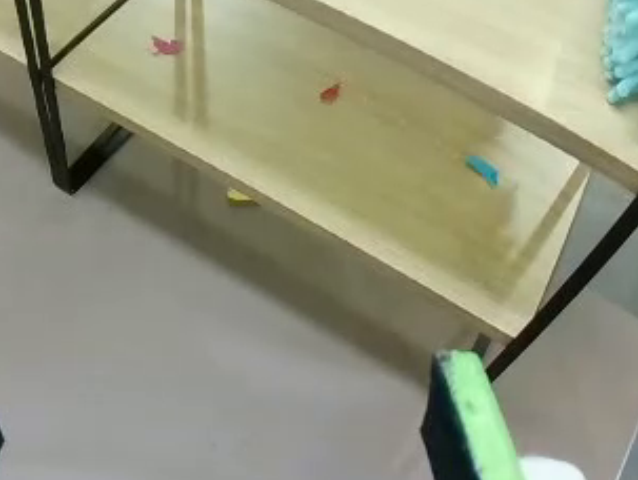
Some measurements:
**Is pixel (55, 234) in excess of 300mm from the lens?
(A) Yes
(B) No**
(A)

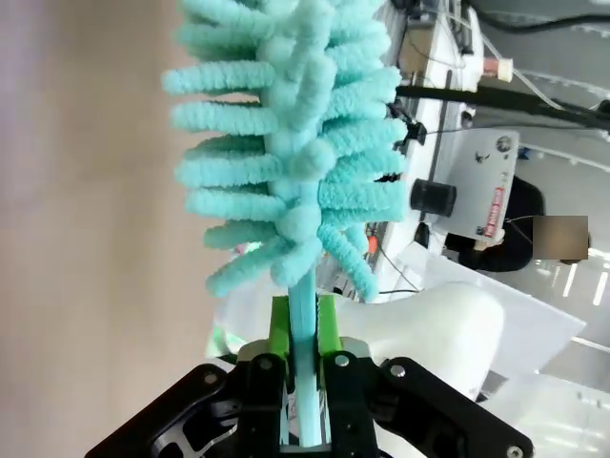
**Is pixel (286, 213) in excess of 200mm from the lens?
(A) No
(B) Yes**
(A)

